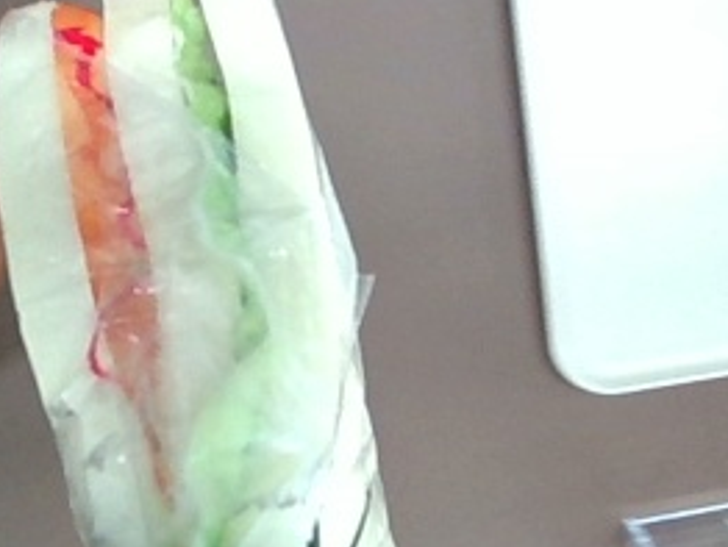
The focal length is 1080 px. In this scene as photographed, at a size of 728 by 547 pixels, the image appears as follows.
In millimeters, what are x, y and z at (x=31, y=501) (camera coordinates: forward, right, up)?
(595, -184, -125)

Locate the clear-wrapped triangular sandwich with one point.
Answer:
(193, 354)

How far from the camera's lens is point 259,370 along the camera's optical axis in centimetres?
13.0

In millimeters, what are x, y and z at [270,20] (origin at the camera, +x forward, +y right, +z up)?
(149, -13, 36)

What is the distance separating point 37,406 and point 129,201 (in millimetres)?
471

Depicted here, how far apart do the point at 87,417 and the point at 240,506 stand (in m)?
0.022

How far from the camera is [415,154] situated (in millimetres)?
550

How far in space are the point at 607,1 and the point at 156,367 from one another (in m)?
0.449

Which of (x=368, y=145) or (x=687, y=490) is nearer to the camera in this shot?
(x=368, y=145)

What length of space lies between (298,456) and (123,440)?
2.1 cm

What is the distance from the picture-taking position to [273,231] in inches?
5.40

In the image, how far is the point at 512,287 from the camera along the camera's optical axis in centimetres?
57.6

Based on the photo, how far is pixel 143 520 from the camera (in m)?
0.127

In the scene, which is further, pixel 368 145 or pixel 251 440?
pixel 368 145

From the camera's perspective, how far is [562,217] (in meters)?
0.562

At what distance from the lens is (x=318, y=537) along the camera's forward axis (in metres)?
0.131

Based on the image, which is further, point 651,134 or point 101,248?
point 651,134

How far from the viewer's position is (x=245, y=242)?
136mm
